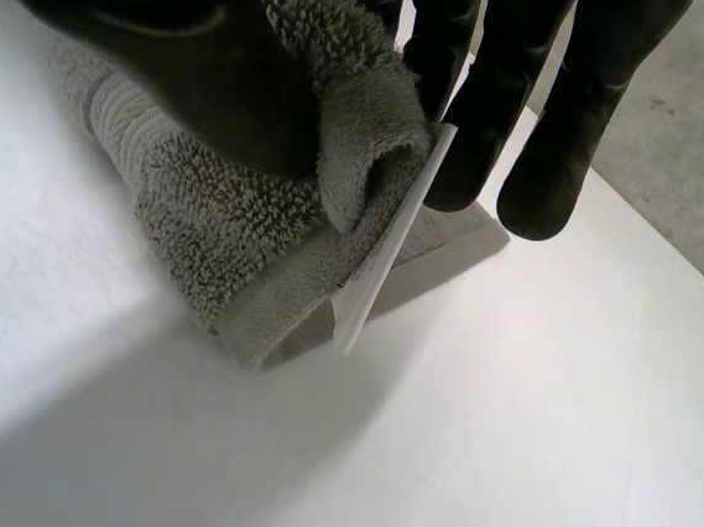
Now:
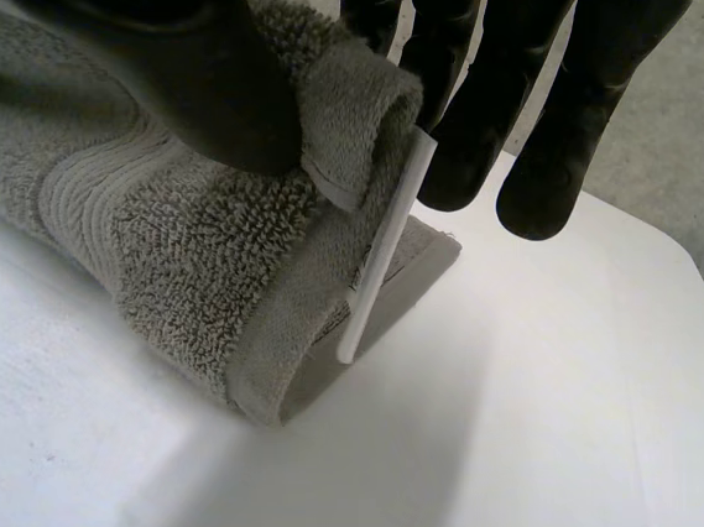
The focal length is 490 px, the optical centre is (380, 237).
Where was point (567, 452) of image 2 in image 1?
[566, 466]
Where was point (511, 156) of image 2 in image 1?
hidden
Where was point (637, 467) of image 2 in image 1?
[625, 499]
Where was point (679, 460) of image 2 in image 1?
[664, 505]
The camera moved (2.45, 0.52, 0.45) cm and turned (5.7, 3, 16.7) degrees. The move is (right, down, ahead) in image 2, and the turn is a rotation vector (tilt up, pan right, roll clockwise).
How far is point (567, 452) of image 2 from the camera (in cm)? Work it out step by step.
Same point in image 1: (566, 466)
Lens distortion: small
With the camera's turn undone = (566, 466) rotated by (-5.7, -3, -16.7) degrees = (611, 459)
Shift in x = 611 - 567 = 44 px
Pixels from centre = 611 - 380 = 231 px
Depth = (focal length × move right - pixels from centre × move ahead) / shift = (490 × 2.45 - 231 × 0.45) / 44 = (1200.5 - 103.95) / 44 = 1096.55 / 44 = 24.9 cm
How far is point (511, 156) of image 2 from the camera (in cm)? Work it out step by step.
Same point in image 1: hidden, so can't triangulate
Depth ≈ 65.5 cm
